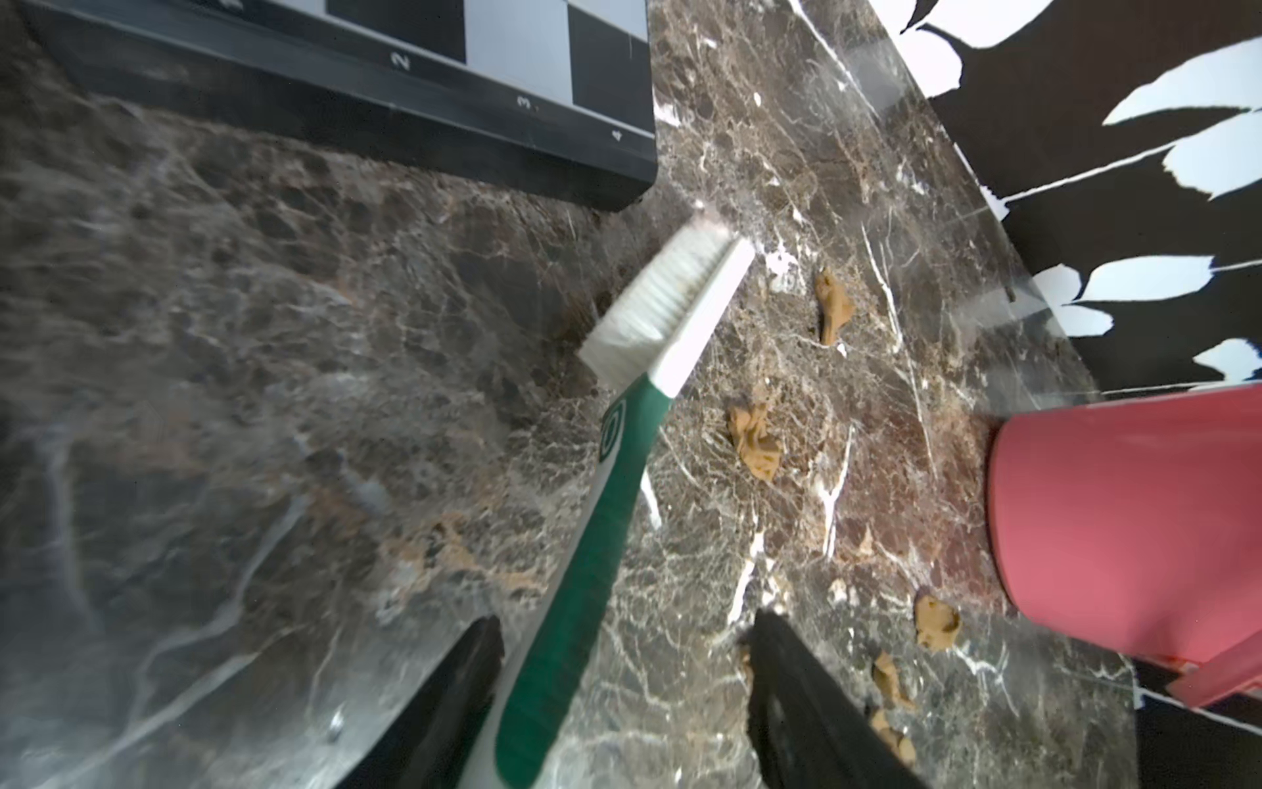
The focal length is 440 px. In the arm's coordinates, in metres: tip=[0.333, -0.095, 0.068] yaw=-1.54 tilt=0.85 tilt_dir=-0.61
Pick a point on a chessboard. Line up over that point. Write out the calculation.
Chessboard: at (341, 88)
Going straight down, the gripper lands at: (524, 581)
Gap right in the image ~ -0.061 m
Gap up in the image ~ 0.113 m
Image right, in the arm's axes = (cos(yaw), sin(yaw)) = (cos(-1.54), sin(-1.54)) = (0.031, -1.000)
Image up, in the arm's axes = (-sin(yaw), cos(yaw)) = (1.000, 0.031)
Move = gap right * image right + gap up * image up = -0.061 * (0.031, -1.000) + 0.113 * (1.000, 0.031) = (0.111, 0.065) m
Goal = tip + move = (0.333, -0.095) + (0.111, 0.065) = (0.444, -0.030) m
Distance to move = sqrt(0.111**2 + 0.065**2) = 0.129 m
Lined up before moving (within 0.02 m)? 0.129 >= 0.02, so no
